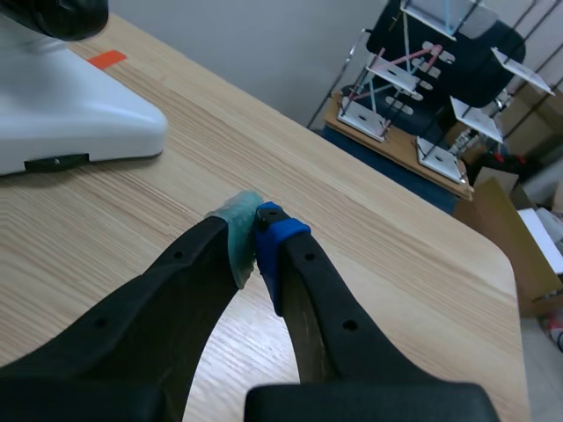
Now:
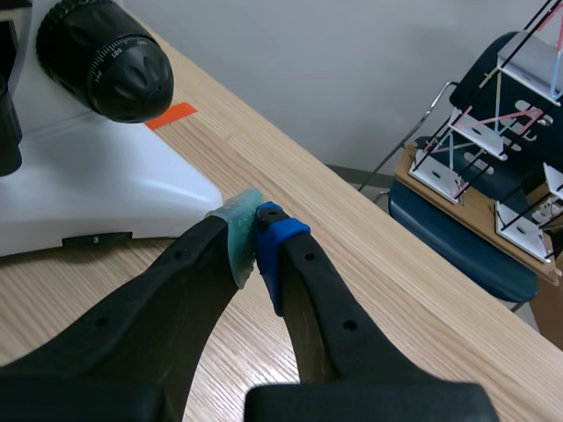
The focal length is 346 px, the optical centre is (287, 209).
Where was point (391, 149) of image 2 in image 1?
[321, 100]
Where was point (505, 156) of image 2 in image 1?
[421, 97]
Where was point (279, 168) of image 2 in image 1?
[213, 102]
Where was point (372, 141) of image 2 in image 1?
[301, 97]
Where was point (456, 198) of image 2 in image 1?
[381, 136]
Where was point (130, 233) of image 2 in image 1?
[87, 155]
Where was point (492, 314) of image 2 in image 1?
[407, 201]
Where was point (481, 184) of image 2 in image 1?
[402, 122]
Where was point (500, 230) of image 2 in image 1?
[421, 160]
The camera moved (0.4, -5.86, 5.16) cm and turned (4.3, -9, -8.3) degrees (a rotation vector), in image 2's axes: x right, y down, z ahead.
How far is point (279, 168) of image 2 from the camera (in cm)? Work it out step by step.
Match in image 1: (213, 102)
Lens distortion: small
With the camera's turn undone = (213, 102) rotated by (-4.3, 9, 8.3) degrees = (283, 126)
Shift in y = 126 − 168 = -42 px
Pixels from centre = 126 − 209 = -83 px
Depth = (focal length × move down − pixels from centre × move ahead) ÷ shift = (346 × (-5.86) − (-83) × 5.16) ÷ (-42) = (-2027.56 − (-428.28)) ÷ (-42) = -1599.28 ÷ (-42) = 38.1 cm
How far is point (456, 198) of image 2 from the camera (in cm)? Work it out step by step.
Match in image 1: (381, 136)
Lens distortion: small
With the camera's turn undone = (381, 136) rotated by (-4.3, 9, 8.3) degrees = (449, 178)
Shift in y = 178 − 198 = -20 px
Pixels from centre = 178 − 209 = -31 px
Depth = (focal length × move down − pixels from centre × move ahead) ÷ shift = (346 × (-5.86) − (-31) × 5.16) ÷ (-20) = (-2027.56 − (-159.96)) ÷ (-20) = -1867.6 ÷ (-20) = 93.4 cm
